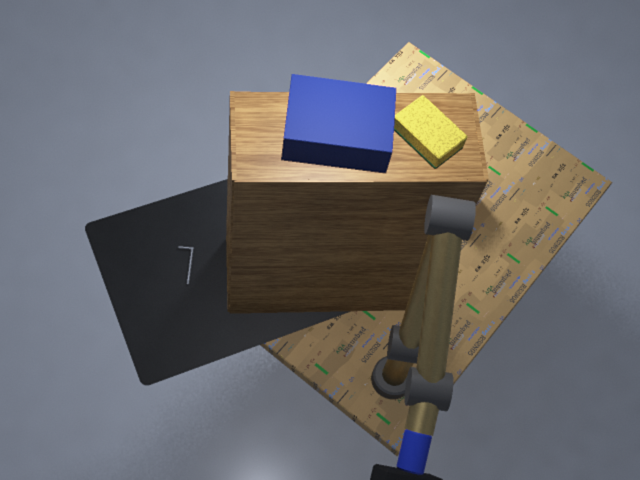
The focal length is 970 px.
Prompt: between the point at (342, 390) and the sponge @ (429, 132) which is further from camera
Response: That would be the point at (342, 390).

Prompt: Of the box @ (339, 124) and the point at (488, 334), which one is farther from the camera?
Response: That would be the point at (488, 334).

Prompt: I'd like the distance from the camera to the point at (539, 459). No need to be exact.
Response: 2.6 m.

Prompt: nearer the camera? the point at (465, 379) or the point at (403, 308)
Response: I'd say the point at (403, 308).

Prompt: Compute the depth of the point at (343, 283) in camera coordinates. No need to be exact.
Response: The camera is 1.8 m from the point at (343, 283).

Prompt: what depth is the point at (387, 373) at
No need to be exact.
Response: Somewhere near 1.8 m.

